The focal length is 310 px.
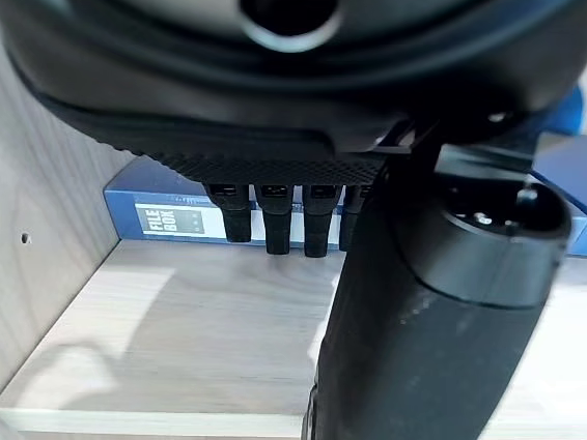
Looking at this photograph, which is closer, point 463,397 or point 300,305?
point 463,397

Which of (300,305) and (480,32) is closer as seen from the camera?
(480,32)

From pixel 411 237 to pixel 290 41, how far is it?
0.121 feet

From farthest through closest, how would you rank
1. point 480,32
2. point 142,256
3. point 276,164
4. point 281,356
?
point 142,256, point 281,356, point 276,164, point 480,32

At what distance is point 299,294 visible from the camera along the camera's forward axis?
0.214m

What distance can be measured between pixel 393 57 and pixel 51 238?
0.718 ft

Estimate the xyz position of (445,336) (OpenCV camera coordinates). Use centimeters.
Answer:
(2.8, 2.2, 5.6)

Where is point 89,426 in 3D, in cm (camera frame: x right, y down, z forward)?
(-10.1, 10.3, 15.4)

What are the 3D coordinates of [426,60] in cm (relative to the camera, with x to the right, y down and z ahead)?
(2.0, -2.4, 4.8)

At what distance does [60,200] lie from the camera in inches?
7.94

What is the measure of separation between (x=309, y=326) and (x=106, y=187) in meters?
0.178

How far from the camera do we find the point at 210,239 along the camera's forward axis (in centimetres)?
25.6

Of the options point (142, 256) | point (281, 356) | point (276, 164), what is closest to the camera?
point (276, 164)

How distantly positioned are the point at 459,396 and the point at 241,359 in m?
0.141

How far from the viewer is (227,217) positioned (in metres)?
0.192

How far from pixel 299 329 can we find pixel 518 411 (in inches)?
4.96

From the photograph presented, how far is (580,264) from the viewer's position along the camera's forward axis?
248 mm

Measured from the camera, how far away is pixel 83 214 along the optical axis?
21.8 centimetres

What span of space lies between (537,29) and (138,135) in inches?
2.66

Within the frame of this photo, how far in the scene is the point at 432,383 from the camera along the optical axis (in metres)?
0.058

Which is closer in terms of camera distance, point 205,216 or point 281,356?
point 281,356

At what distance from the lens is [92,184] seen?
0.225 meters

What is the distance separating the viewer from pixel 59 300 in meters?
0.193
